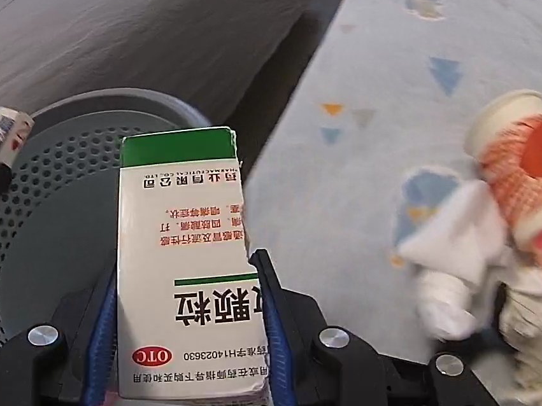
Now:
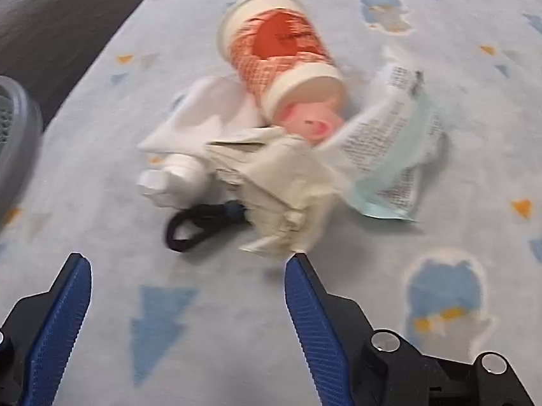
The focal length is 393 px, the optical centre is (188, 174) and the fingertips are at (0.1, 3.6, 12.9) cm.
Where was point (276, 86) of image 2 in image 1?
out of view
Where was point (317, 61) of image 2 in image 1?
out of view
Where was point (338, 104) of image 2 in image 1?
out of view
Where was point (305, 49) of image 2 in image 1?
out of view
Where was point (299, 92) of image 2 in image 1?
out of view
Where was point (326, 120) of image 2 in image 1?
out of view
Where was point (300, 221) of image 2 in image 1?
out of view
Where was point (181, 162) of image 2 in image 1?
[450, 285]
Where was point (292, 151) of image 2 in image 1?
out of view
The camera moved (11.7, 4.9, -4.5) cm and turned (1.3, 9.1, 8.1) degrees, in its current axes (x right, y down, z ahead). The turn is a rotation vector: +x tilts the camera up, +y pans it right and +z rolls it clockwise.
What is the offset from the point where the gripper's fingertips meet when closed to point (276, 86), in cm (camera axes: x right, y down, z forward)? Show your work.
Same point in image 1: out of view, so can't triangulate
Depth by eye ≈ 21.8 cm
Right of the camera ≈ 5.0 cm
Down from the camera ≈ -5.1 cm
Offset = (right, down, depth) - fingertips = (5.0, -5.1, 21.8) - (0.1, 3.6, 12.9) = (4.9, -8.7, 8.9) cm
Would the fingertips close on that exact spot? no
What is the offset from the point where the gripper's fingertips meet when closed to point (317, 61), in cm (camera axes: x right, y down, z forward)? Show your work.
Same point in image 1: out of view, so can't triangulate
Depth by eye ≈ 21.4 cm
Right of the camera ≈ 7.5 cm
Down from the camera ≈ -6.6 cm
Offset = (right, down, depth) - fingertips = (7.5, -6.6, 21.4) - (0.1, 3.6, 12.9) = (7.4, -10.2, 8.5) cm
Would the fingertips close on that exact spot? no
